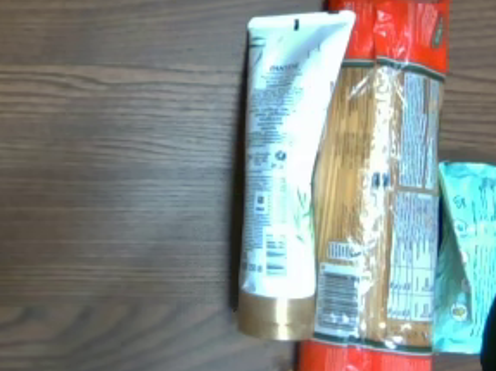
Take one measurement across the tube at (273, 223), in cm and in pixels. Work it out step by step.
True span ≈ 20.9 cm
Opposite edges: (258, 337), (302, 14)
Span in the image = √((302 − 258)² + (337 − 14)²) = 326 px
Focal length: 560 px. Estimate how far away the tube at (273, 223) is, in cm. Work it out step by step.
Distance = focal length × true span / span in the image = 560 × 20.9 / 326 = 35.9 cm
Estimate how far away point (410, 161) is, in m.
0.362
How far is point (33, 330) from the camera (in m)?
0.366
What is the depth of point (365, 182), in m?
0.361
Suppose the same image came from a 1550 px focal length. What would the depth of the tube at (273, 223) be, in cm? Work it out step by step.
Distance = focal length × true span / span in the image = 1550 × 20.9 / 326 = 99.4 cm
